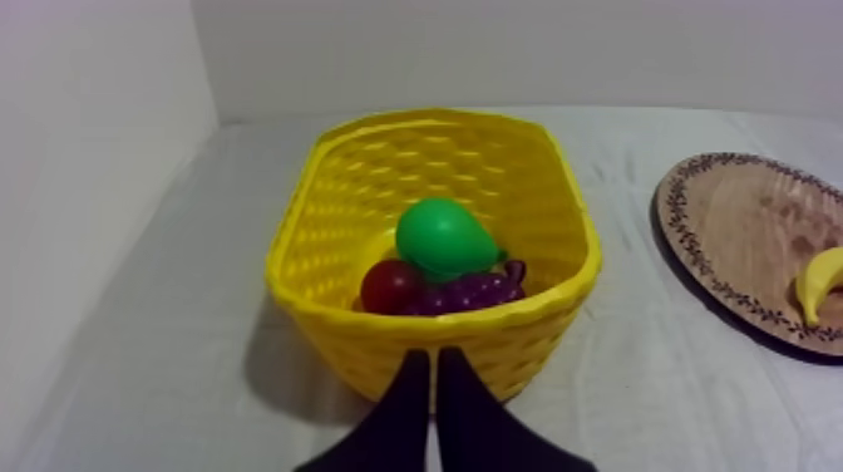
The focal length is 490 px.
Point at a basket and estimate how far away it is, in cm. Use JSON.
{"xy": [553, 188], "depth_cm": 32.5}
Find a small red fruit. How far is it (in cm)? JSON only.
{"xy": [389, 285], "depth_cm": 32.2}
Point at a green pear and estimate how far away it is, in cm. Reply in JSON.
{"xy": [443, 236], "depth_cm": 32.9}
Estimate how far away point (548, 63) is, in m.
0.59
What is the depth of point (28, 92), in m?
0.30
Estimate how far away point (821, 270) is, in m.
0.30
